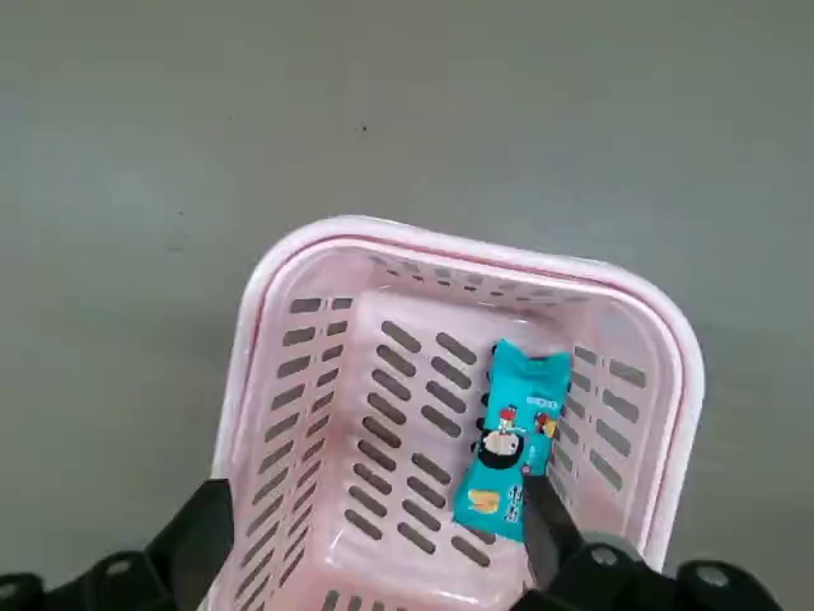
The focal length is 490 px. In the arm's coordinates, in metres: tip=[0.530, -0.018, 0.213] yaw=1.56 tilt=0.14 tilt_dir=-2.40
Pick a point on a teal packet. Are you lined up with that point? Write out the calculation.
Teal packet: pixel (511, 441)
Where the gripper would land: (425, 378)
Error right in the image ≈ 0.059 m
Error up in the image ≈ -0.036 m
Image right, in the arm's axes = (cos(yaw), sin(yaw)) = (cos(1.56), sin(1.56)) = (0.011, 1.000)
Image up, in the arm's axes = (-sin(yaw), cos(yaw)) = (-1.000, 0.011)
Move = error right × image right + error up × image up = 0.059 × (0.011, 1.000) + (-0.036) × (-1.000, 0.011) = (0.037, 0.059) m
Target = tip + move = (0.530, -0.018) + (0.037, 0.059) = (0.567, 0.041) m
Length of the move = √(0.037² + 0.059²) = 0.070 m
Lined up (within 0.02 m)? 0.070 ≥ 0.02, so no
